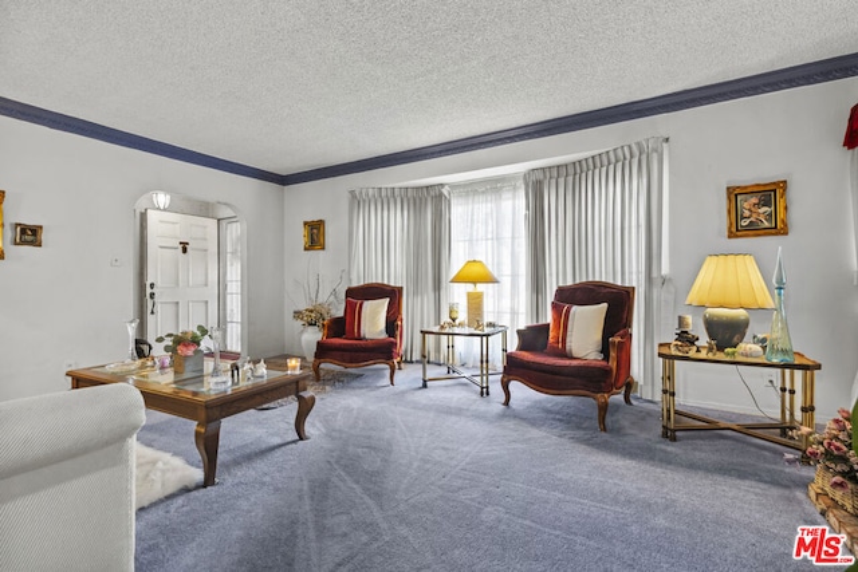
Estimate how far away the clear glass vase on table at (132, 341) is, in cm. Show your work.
Endpoints: (132, 318), (132, 360)
Physical size ≈ 30.4 cm
Size in pixels = 360 - 318 = 42 px
Focal length ≈ 410 px
Distance from the camera = focal length × physical size / size in pixels = 410 × 30.4 / 42 = 296.8 cm
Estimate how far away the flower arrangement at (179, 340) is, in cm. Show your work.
Endpoints: (156, 342), (208, 329)
Physical size ≈ 35.8 cm
Size in pixels = √((208 - 156)² + (342 - 329)²) = 54 px
Distance from the camera = focal length × physical size / size in pixels = 410 × 35.8 / 54 = 271.8 cm
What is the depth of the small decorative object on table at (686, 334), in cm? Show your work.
Endpoints: (685, 314), (685, 353)
Physical size ≈ 27.1 cm
Size in pixels = 353 - 314 = 39 px
Distance from the camera = focal length × physical size / size in pixels = 410 × 27.1 / 39 = 284.9 cm
